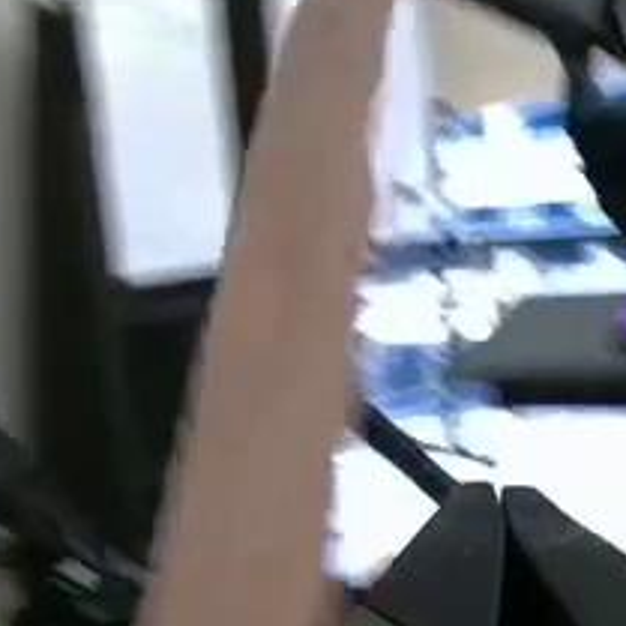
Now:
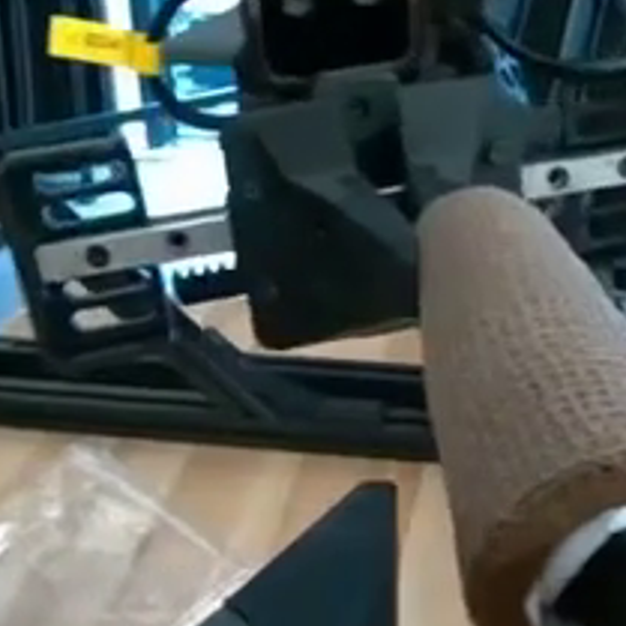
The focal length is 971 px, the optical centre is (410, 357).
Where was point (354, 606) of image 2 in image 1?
on the gripper
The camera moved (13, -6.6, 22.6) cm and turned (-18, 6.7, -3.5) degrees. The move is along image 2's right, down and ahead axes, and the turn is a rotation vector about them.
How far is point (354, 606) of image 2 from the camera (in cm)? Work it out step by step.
In image 1: it moves with the camera, so can't triangulate
Depth ≈ 7.5 cm
